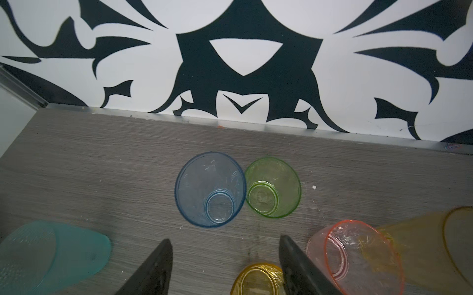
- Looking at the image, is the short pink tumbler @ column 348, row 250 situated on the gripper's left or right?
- Right
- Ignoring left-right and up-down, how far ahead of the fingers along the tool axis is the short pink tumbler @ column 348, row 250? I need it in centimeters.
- 10.9 cm
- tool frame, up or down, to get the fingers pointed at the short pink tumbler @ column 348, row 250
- Down
